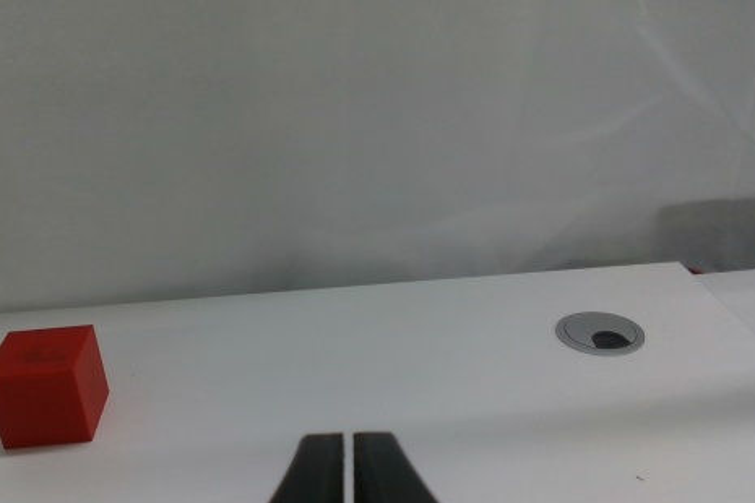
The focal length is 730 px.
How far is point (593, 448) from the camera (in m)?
0.40
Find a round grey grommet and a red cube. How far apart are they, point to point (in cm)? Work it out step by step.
Round grey grommet: at (603, 335), depth ≈ 49.6 cm
Red cube: at (46, 386), depth ≈ 40.8 cm
Difference in the image plane ≈ 34.2 cm
Depth difference = 49.6 - 40.8 = 8.8 cm
Total distance = √(difference in the image plane² + depth difference²) = √(34.2² + 8.8²) = 35.3 cm
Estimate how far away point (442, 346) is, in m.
0.49
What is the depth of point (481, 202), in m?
0.60
